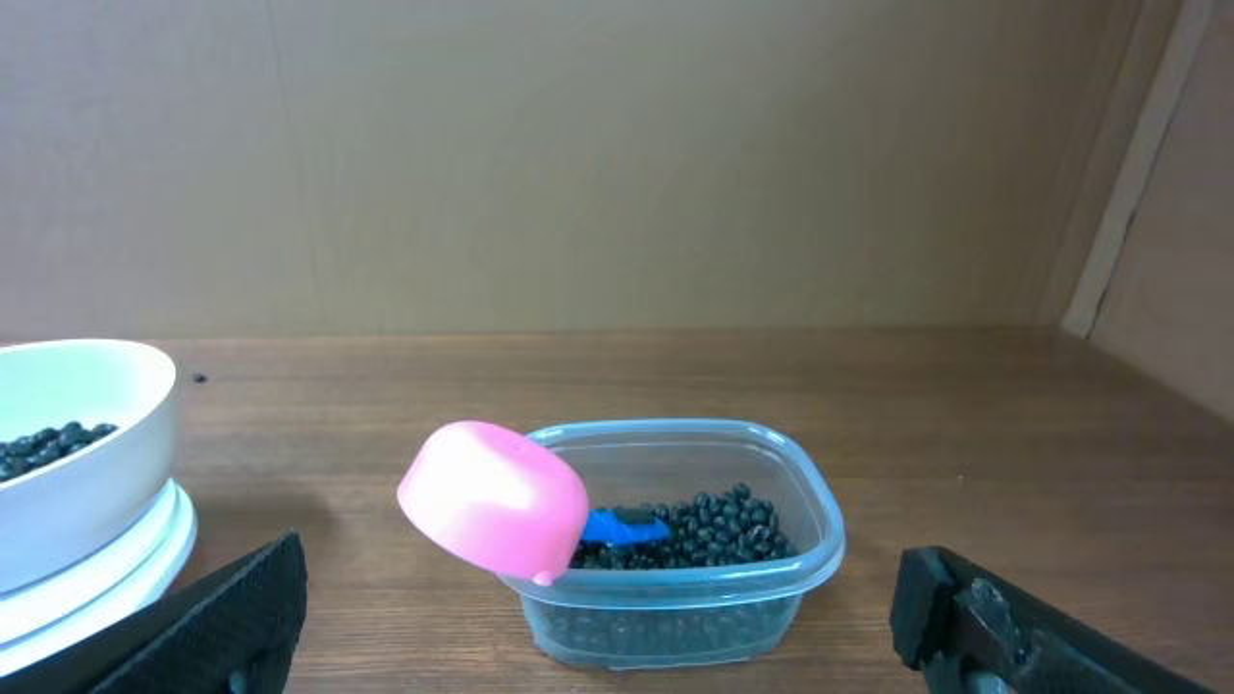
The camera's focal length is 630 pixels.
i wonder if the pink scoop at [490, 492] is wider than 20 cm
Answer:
no
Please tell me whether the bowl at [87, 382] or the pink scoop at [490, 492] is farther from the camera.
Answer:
the bowl
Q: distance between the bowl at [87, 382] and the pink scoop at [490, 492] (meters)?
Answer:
0.310 m
